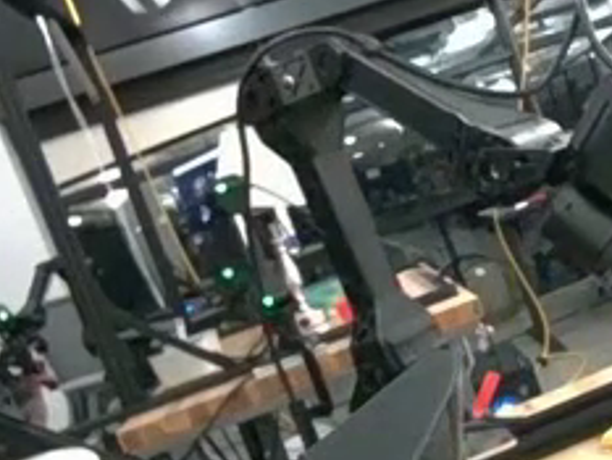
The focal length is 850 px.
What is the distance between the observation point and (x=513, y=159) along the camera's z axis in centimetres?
59.2

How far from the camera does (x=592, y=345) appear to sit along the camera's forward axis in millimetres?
3585

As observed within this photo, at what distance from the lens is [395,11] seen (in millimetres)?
4564

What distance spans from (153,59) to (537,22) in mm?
2014

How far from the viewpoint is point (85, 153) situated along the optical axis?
13.656ft

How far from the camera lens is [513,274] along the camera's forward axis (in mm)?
4461

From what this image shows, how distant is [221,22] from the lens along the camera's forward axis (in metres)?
4.677

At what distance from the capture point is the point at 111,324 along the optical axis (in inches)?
75.71

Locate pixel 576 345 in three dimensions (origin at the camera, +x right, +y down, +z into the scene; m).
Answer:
(1.214, 0.521, 3.684)

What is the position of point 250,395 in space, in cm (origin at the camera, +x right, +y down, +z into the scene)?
(-10.0, 33.3, 177.9)

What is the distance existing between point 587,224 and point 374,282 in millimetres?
252

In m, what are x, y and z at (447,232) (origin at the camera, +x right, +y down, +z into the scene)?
(0.764, 0.013, 4.518)

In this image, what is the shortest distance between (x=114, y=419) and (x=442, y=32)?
3228 mm

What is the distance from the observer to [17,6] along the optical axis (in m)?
2.285

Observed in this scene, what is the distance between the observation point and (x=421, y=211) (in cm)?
453.7
